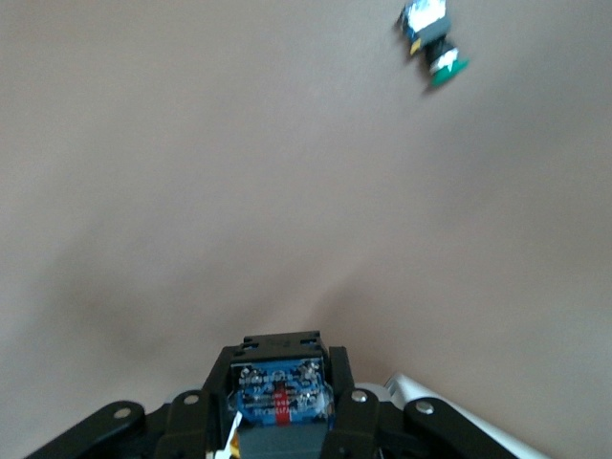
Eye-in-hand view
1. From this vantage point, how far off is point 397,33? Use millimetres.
Around 369mm
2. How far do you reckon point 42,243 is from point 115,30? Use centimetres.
Around 24.6cm
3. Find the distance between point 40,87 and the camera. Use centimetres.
Around 38.2cm
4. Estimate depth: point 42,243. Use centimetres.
Around 41.5cm
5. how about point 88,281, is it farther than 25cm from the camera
Yes
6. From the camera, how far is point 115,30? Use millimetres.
Around 371mm
